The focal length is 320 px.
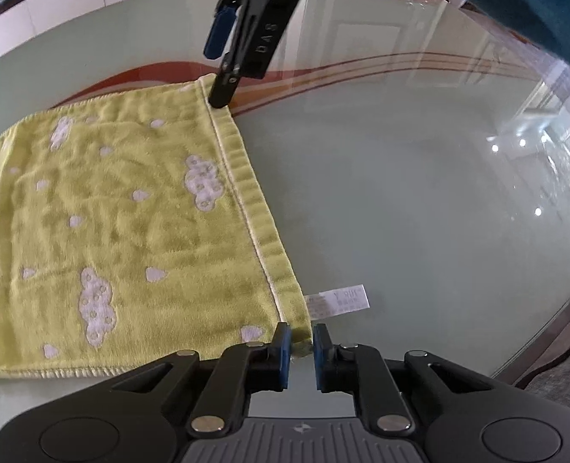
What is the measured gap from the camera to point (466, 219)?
0.221 metres

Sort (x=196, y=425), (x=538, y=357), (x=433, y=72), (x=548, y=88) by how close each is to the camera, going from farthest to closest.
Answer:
1. (x=548, y=88)
2. (x=433, y=72)
3. (x=538, y=357)
4. (x=196, y=425)

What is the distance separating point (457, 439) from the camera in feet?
0.151

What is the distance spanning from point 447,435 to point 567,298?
26.8 cm

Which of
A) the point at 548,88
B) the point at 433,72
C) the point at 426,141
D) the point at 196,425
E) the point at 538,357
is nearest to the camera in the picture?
the point at 196,425

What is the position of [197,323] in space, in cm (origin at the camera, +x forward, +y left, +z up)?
(16.7, 4.9, -5.0)

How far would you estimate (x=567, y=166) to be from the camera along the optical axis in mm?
290

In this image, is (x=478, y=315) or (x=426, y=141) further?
(x=426, y=141)

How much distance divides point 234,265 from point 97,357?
0.101 m

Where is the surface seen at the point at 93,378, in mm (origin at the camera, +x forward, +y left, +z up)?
(145, 113, -82)

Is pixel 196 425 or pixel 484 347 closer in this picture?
pixel 196 425

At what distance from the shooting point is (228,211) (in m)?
0.203

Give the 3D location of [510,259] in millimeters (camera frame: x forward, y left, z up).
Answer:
(209, -180, -18)

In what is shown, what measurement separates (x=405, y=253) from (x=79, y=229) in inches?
8.85

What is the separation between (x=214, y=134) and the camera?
0.234 m

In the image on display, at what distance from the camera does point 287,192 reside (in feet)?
0.706

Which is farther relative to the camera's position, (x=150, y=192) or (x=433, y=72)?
(x=433, y=72)

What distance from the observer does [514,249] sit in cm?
21.3

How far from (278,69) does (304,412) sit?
0.293 meters

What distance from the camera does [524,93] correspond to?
359 mm

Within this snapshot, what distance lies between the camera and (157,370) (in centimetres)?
8.1

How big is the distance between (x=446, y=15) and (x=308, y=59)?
42.6 centimetres

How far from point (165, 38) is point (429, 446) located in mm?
422
